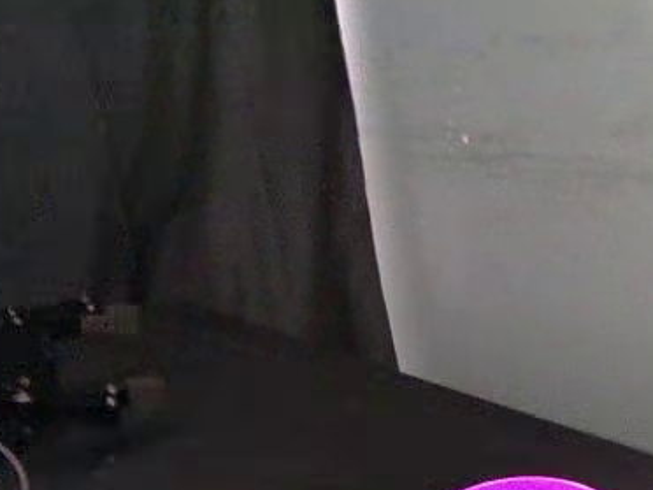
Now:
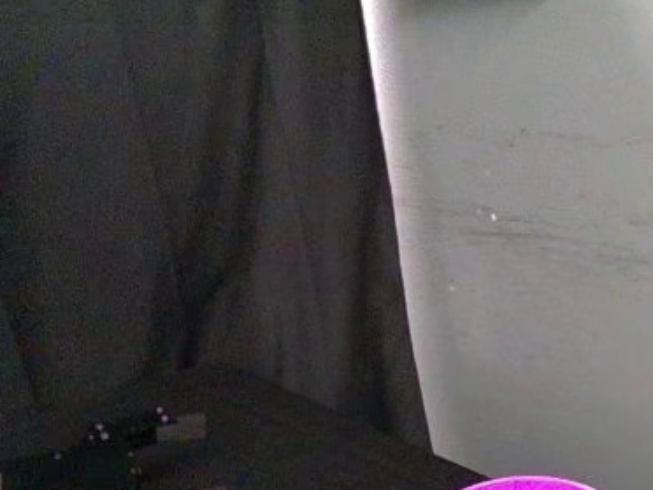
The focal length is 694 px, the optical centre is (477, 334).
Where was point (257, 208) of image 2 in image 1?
[210, 132]
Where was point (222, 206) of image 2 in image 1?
[171, 128]
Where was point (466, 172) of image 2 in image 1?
[435, 93]
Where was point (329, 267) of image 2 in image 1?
[290, 200]
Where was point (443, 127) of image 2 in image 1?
[409, 44]
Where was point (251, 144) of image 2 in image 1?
[202, 62]
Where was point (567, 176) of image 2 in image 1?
[543, 87]
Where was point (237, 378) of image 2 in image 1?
[192, 313]
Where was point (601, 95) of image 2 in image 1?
out of view
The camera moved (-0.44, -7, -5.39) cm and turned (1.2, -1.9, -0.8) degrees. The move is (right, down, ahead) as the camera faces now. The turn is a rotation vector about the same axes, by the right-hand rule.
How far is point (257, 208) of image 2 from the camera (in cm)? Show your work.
Same point in image 1: (210, 132)
Lens distortion: small
With the camera's turn undone = (210, 132) rotated by (-1.2, 1.9, 0.8) degrees = (240, 147)
Disparity in y = 147 - 208 = -61 px
Pixels from centre = 147 - 334 = -187 px
Depth = (focal length · move down - pixels from centre · move ahead) / disparity = (694 · (-7) - (-187) · (-5.39)) / (-61) = (-4858 - 1007.93) / (-61) = -5865.93 / (-61) = 96.2 cm
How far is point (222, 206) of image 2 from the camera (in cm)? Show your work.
Same point in image 1: (171, 128)
Lens distortion: small
With the camera's turn undone = (171, 128) rotated by (-1.2, 1.9, 0.8) degrees = (203, 142)
Disparity in y = 142 - 206 = -64 px
Pixels from centre = 142 - 334 = -192 px
Depth = (focal length · move down - pixels from centre · move ahead) / disparity = (694 · (-7) - (-192) · (-5.39)) / (-64) = (-4858 - 1034.88) / (-64) = -5892.88 / (-64) = 92.1 cm
